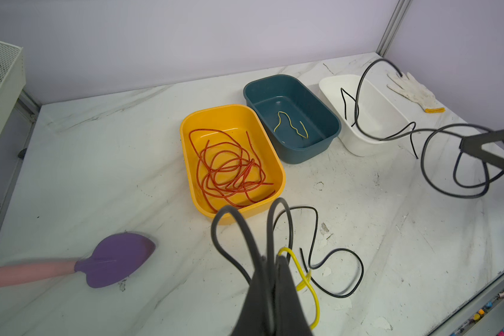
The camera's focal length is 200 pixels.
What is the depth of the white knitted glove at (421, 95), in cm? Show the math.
Physical size: about 21.9 cm
Edge pixels: (387, 73), (444, 110)
Apparent size = sqrt((444 - 387)^2 + (110 - 73)^2) = 68 px
Depth = focal length * physical size / apparent size = 200 * 21.9 / 68 = 64.4 cm
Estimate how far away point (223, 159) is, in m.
0.447
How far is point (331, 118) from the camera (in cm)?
48.1
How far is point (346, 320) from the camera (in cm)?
29.8
